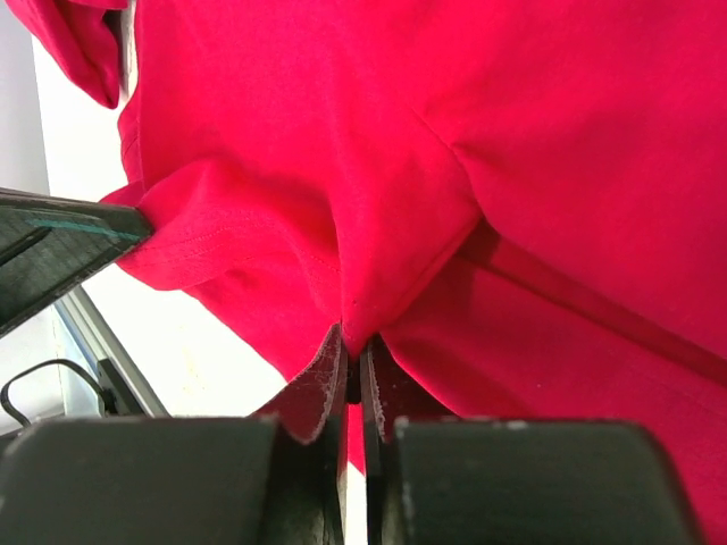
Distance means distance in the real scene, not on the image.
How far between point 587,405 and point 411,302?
5.6 cm

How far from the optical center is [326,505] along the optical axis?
61 mm

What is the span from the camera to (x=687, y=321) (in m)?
0.093

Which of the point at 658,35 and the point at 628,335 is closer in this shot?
the point at 658,35

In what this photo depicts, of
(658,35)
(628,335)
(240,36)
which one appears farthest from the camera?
(240,36)

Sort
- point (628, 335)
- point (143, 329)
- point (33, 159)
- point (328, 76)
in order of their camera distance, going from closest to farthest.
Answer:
point (628, 335)
point (328, 76)
point (143, 329)
point (33, 159)

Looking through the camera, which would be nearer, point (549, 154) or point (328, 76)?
point (549, 154)

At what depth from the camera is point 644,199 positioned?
0.306ft

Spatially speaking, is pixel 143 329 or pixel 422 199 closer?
pixel 422 199

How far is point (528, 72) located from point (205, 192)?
0.450 feet

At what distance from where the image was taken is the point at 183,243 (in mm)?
201

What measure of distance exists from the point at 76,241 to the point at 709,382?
21.4 centimetres

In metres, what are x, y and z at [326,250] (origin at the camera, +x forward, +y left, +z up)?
(0.155, 0.012, 0.008)

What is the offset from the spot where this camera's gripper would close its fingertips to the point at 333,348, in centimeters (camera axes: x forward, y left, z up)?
(-2.9, 0.6, 0.1)

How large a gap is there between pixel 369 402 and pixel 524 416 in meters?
0.061

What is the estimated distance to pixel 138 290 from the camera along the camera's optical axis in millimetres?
351

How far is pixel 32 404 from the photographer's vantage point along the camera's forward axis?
654mm

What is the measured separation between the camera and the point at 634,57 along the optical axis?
0.089m

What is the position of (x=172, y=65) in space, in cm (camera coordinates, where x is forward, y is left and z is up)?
(21.3, 9.2, 10.1)

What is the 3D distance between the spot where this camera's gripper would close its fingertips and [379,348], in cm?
3.0

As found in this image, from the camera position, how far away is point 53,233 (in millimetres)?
178

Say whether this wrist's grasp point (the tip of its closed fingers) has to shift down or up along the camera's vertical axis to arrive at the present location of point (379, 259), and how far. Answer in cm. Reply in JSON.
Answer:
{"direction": "up", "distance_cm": 2.5}

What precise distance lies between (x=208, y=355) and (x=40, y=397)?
1.807 feet

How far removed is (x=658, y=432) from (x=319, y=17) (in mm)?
151

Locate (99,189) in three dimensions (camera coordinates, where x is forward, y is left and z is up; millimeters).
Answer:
(369, 219, 71)

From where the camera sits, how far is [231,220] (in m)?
0.183

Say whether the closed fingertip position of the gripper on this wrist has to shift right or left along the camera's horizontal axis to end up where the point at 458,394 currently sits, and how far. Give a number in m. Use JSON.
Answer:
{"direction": "right", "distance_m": 0.032}
